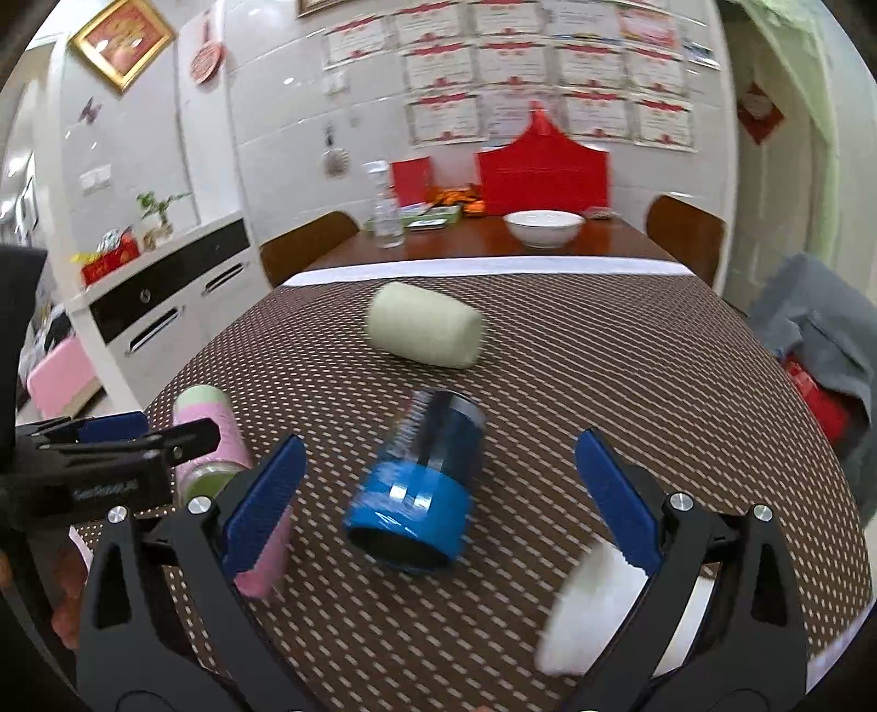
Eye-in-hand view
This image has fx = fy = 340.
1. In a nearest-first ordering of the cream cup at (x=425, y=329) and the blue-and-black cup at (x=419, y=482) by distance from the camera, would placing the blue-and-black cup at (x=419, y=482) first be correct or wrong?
correct
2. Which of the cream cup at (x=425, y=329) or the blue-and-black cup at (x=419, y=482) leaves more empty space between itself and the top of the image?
the blue-and-black cup
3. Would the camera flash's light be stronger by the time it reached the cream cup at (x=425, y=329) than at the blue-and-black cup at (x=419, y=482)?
no
